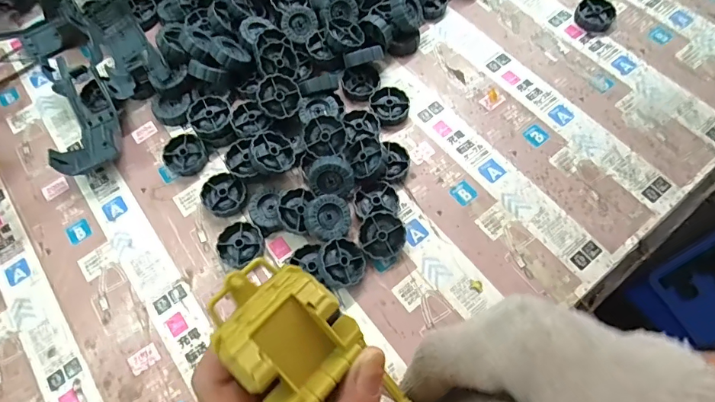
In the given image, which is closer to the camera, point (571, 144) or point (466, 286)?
point (466, 286)

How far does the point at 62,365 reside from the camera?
349 mm

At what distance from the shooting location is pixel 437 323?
0.35 metres

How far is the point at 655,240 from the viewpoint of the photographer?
384 mm

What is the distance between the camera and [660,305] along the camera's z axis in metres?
0.90

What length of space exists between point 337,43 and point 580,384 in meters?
0.35

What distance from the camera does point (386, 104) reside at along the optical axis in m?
0.42

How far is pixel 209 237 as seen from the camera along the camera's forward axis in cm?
38.2

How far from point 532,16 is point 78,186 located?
1.625 ft

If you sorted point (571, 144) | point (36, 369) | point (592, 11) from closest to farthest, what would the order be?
point (36, 369), point (571, 144), point (592, 11)

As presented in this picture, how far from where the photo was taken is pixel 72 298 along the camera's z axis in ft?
1.21

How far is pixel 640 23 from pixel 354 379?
1.586ft

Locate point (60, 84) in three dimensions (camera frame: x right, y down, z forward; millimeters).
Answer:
(-287, -112, 421)

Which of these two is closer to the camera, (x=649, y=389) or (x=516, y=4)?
(x=649, y=389)

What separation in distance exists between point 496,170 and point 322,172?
0.529 feet

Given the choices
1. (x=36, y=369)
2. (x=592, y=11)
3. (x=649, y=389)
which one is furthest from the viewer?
(x=592, y=11)

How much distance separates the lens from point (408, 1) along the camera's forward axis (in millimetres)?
441

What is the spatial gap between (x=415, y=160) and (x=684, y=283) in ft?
3.02

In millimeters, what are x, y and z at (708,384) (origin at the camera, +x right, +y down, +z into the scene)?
(165, 86, 204)

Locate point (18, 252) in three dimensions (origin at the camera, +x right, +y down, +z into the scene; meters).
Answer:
(-0.304, 0.046, 0.390)

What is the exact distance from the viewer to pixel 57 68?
432 millimetres

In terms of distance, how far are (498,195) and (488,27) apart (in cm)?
20.0
